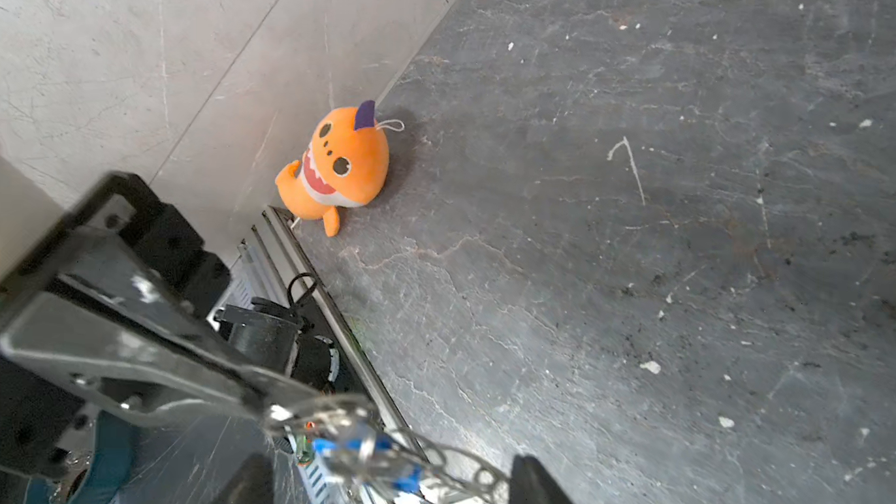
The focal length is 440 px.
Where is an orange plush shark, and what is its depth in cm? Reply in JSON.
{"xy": [338, 172], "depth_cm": 53.9}
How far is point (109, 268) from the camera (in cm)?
15.2
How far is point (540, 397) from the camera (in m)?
0.37
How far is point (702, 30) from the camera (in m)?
0.41
